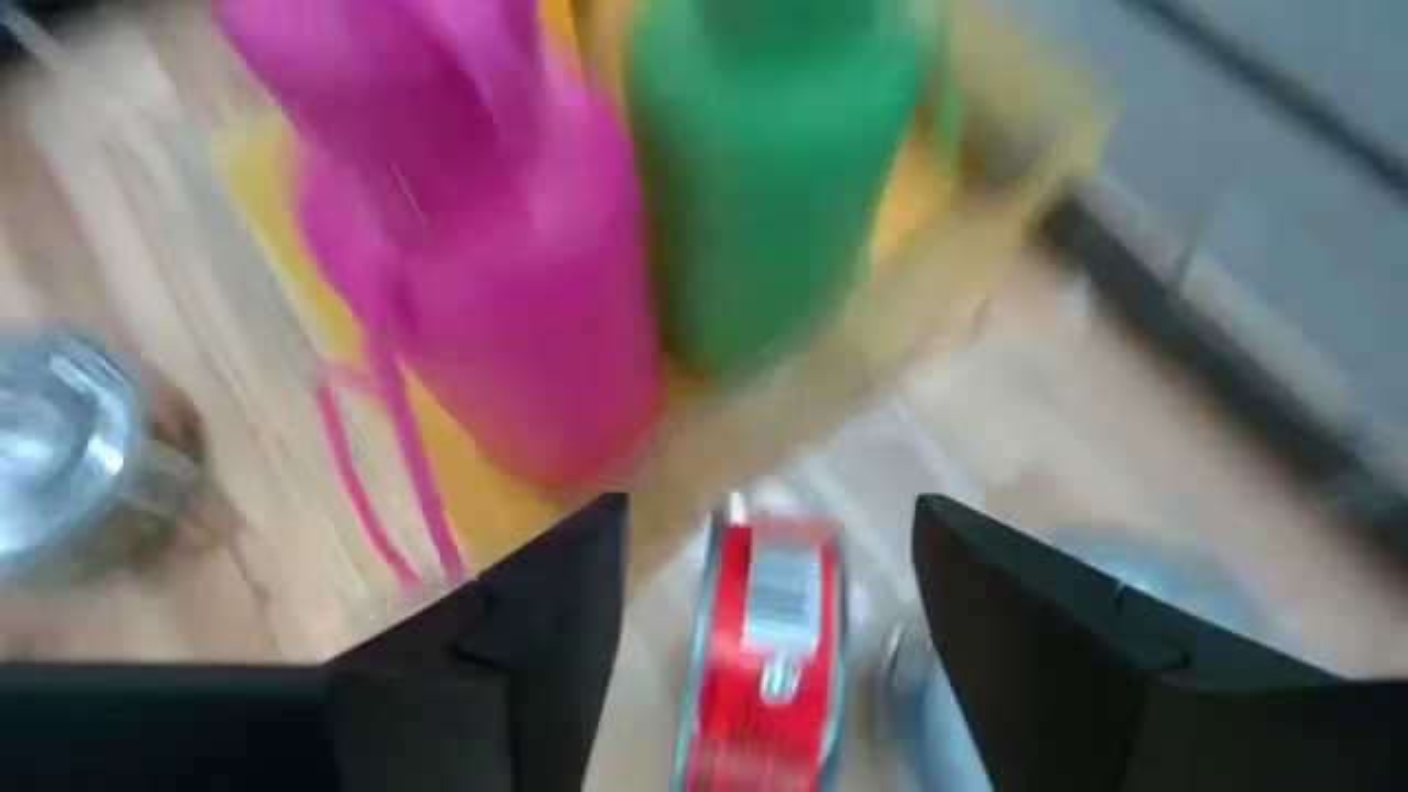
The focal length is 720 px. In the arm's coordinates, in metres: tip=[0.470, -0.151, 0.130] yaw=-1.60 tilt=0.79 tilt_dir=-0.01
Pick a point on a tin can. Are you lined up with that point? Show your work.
Tin can: pixel (100, 425)
Going straight down, the gripper lands at: (755, 585)
Offset right in the image: about -0.208 m
Offset up in the image: about 0.058 m
Image right, in the arm's axes = (cos(yaw), sin(yaw)) = (cos(-1.60), sin(-1.60)) = (-0.029, -1.000)
Image up, in the arm's axes = (-sin(yaw), cos(yaw)) = (1.000, -0.029)
Move = offset right * image right + offset up * image up = -0.208 * (-0.029, -1.000) + 0.058 * (1.000, -0.029) = (0.064, 0.206) m
Target = tip + move = (0.470, -0.151) + (0.064, 0.206) = (0.534, 0.055) m
Distance to move = sqrt(0.064^2 + 0.206^2) = 0.216 m
Lined up (within 0.02 m)? 0.216 >= 0.02, so no
